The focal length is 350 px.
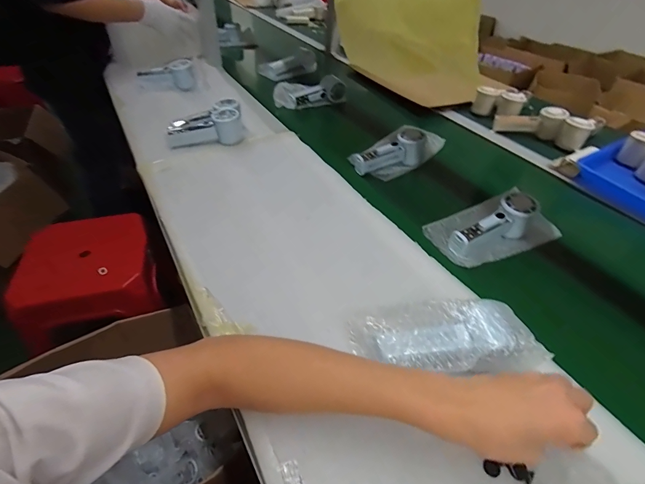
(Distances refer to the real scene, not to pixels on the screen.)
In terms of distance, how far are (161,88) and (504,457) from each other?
1024 millimetres

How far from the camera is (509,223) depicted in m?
0.547

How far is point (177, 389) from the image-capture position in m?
0.297

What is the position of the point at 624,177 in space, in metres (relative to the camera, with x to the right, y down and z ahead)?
(0.613, -0.131, 0.710)

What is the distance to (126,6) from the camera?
0.862 meters

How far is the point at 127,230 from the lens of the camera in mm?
893

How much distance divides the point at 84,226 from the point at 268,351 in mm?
835

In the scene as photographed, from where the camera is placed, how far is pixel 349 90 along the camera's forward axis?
93.7cm

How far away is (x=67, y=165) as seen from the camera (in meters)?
1.260

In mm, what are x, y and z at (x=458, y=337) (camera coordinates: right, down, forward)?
(149, 104, 383)

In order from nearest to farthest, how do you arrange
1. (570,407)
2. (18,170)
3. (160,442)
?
(570,407) → (160,442) → (18,170)

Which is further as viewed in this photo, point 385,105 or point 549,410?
point 385,105

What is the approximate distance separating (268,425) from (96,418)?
15.6 cm

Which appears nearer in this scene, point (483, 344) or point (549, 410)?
point (549, 410)

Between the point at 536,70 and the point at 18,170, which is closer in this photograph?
the point at 18,170

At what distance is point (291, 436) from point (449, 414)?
0.155 meters

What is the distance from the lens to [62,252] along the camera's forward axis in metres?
0.848

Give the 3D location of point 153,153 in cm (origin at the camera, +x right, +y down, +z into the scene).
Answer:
(-34.6, -18.2, 71.3)

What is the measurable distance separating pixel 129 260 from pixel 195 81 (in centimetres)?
50.3

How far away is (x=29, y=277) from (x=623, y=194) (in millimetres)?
1254

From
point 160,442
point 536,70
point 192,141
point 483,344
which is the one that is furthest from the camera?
point 536,70

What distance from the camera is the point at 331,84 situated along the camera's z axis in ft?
2.971

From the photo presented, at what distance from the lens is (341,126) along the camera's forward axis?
1.010m
